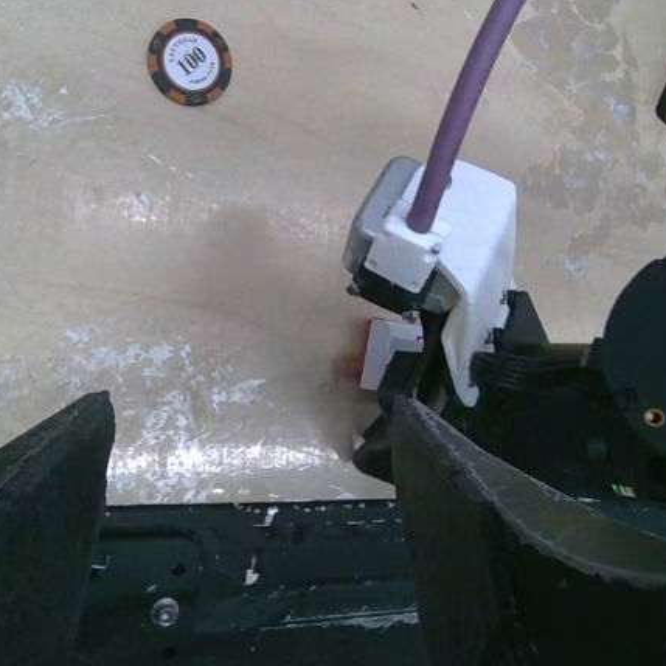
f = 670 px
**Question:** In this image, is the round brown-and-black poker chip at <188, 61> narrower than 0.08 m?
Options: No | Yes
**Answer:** Yes

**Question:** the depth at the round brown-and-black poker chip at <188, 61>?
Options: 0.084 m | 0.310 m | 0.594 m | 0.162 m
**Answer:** 0.310 m

